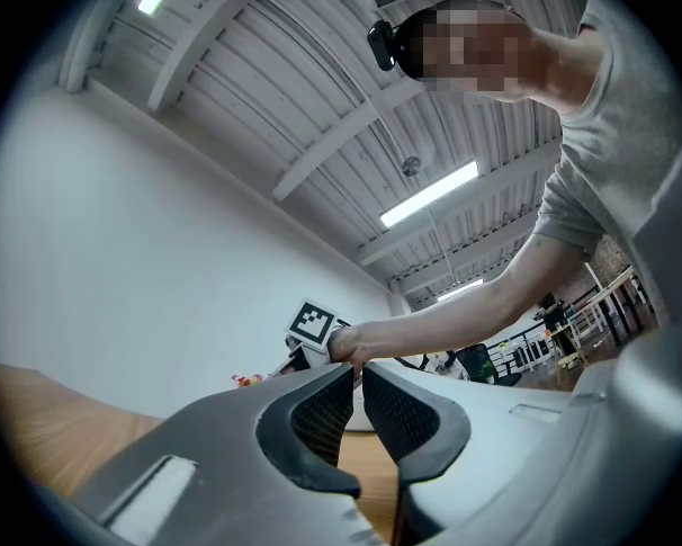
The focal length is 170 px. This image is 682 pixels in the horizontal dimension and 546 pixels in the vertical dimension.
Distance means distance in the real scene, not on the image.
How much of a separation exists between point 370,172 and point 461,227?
1945 millimetres

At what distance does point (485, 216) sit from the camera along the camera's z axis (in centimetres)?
231.1

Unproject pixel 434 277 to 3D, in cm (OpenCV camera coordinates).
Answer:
(188.0, 9.5, 312.3)

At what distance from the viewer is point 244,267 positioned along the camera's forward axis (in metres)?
1.276

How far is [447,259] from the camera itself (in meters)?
2.707

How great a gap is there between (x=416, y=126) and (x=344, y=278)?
6.749 ft

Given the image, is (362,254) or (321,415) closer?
(321,415)

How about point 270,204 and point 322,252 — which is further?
point 322,252

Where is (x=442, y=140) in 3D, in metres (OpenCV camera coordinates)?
(1.137, -1.510, 1.432)

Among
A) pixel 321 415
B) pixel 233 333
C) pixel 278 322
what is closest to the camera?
pixel 321 415

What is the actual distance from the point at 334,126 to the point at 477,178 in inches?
81.12

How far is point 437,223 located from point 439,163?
801 millimetres

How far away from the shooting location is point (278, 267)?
1553 mm

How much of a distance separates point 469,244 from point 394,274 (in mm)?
1654

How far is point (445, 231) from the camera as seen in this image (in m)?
2.550

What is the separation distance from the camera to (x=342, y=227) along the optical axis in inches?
95.93

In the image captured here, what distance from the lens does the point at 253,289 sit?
1267 mm

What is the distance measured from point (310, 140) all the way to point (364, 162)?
0.633 m

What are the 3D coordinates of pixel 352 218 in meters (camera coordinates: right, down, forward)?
(0.164, -0.765, 2.323)

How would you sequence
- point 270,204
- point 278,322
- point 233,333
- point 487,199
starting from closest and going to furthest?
point 233,333, point 278,322, point 270,204, point 487,199

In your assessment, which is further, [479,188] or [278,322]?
[479,188]

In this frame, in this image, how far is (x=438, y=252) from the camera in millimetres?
3017

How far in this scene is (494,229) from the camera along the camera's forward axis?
8.406ft
